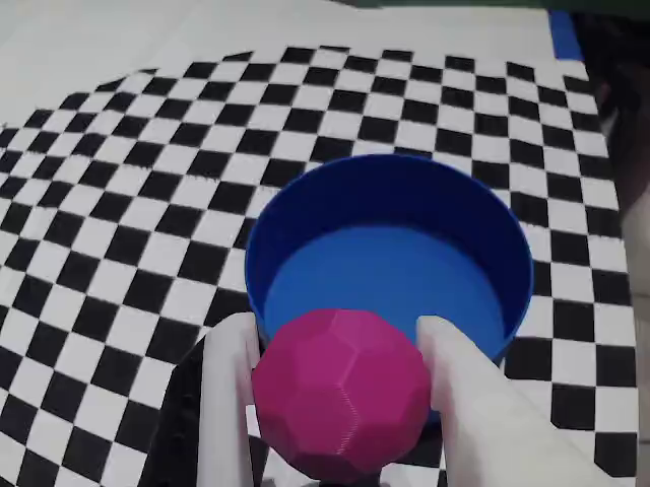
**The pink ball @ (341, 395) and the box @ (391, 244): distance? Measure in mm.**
154 millimetres

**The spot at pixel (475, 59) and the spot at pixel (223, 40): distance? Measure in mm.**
172 millimetres

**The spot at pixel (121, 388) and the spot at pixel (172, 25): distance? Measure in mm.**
283 millimetres

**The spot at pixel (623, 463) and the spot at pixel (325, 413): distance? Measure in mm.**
151 millimetres

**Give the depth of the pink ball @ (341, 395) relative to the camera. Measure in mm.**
94 millimetres

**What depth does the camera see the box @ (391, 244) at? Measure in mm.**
245 millimetres

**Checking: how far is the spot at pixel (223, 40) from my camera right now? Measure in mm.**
352 millimetres

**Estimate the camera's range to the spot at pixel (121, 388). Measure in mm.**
196 millimetres

